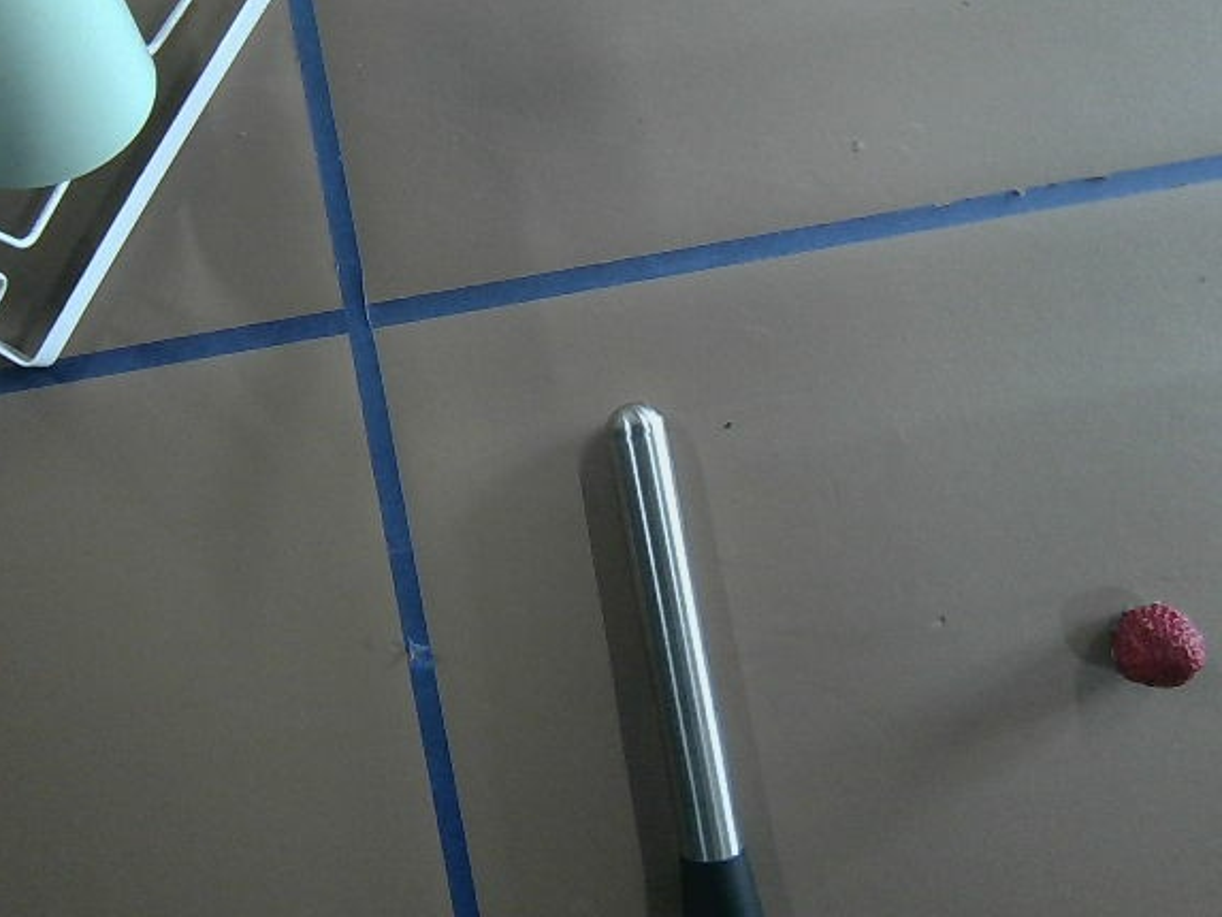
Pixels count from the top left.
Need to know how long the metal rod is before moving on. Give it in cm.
17.4 cm
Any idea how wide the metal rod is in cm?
1.9 cm
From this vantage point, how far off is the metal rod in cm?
37.6 cm
